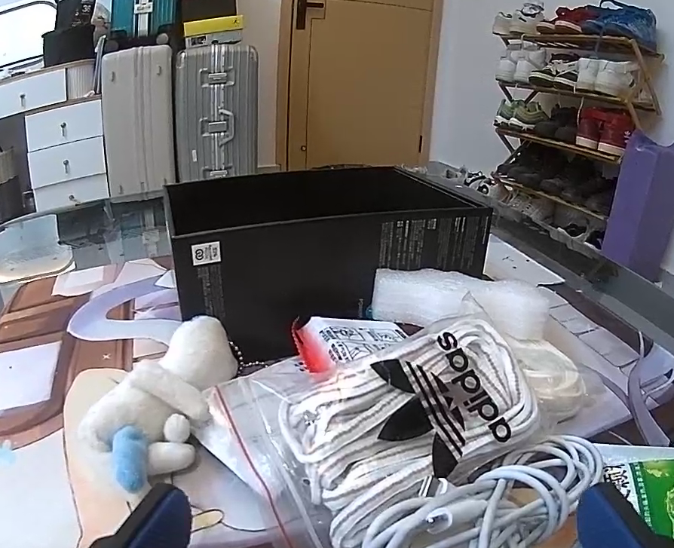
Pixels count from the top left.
Input: What's the camera's distance to pixel (179, 500) (metres)? Reply in plain English.
Output: The scene depth at pixel (179, 500) is 0.1 m.
Input: dist pixel (595, 190) to pixel (458, 402) (metres)? Reply in plain English.
Output: The actual distance between pixel (595, 190) and pixel (458, 402) is close to 1.7 m.
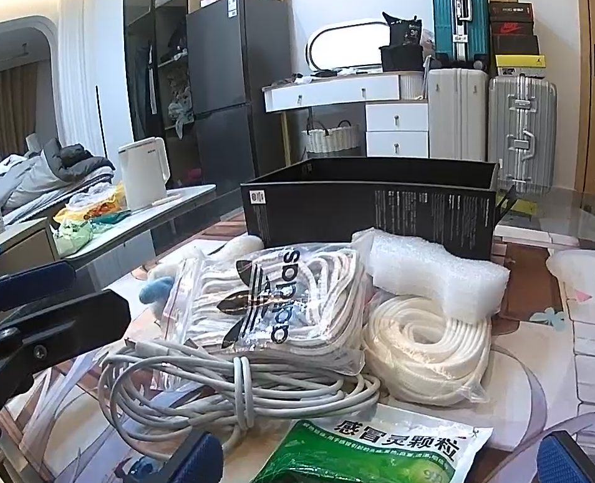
Input: What's the camera's distance to pixel (501, 288) (metres)? Reply in plain English.
Output: The scene depth at pixel (501, 288) is 0.2 m.
Input: dist pixel (256, 135) to pixel (77, 208) (metres)? Reply in plain English.
Output: The actual distance between pixel (256, 135) and pixel (77, 208) is close to 1.6 m.
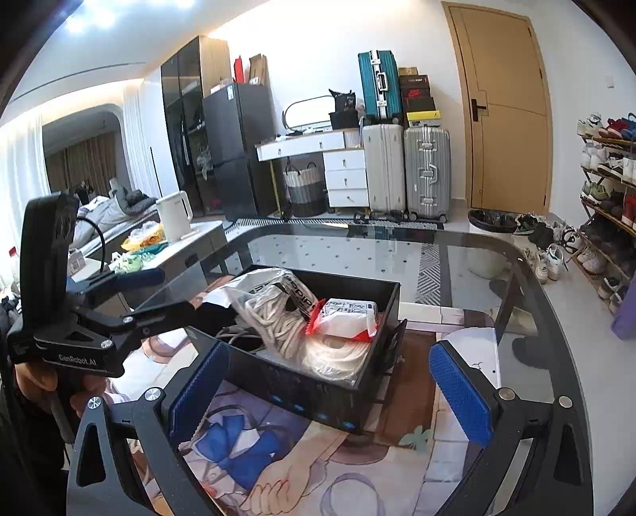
Input: What's the camera's distance to pixel (428, 159) (metres)? Reply in plain English.
Output: The scene depth at pixel (428, 159) is 1.7 m.
Input: dist pixel (394, 426) to pixel (235, 200) (metres)? Reply in plain English.
Output: The actual distance between pixel (394, 426) and pixel (235, 200) is close to 3.0 m.
